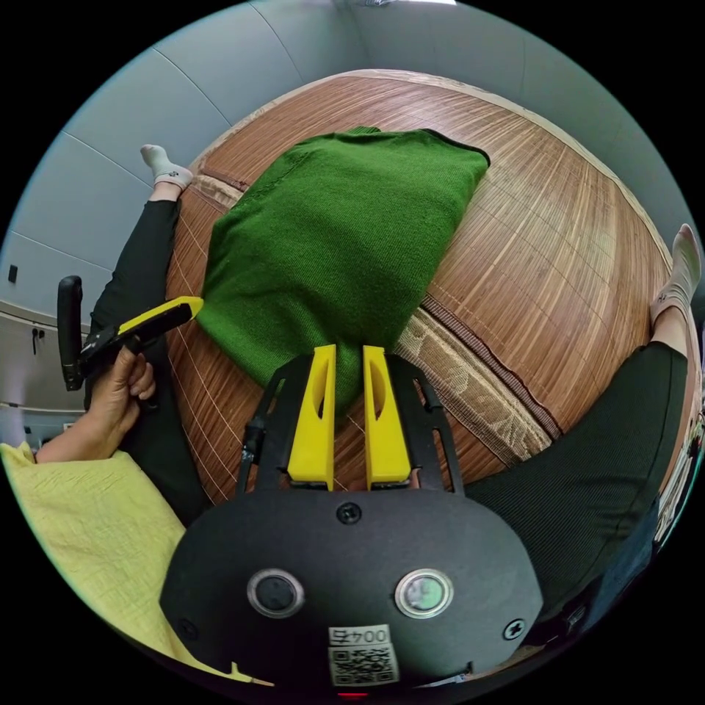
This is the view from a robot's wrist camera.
<question>Depth of the point at (199, 457) from the viewer in centimeters?</question>
<answer>24.7</answer>
<question>Depth of the point at (233, 347) from the viewer in centimeters?</question>
<answer>18.9</answer>
<question>Depth of the point at (357, 241) from the viewer in centimeters?</question>
<answer>14.7</answer>
<question>Depth of the point at (322, 302) from the viewer in centimeters?</question>
<answer>15.9</answer>
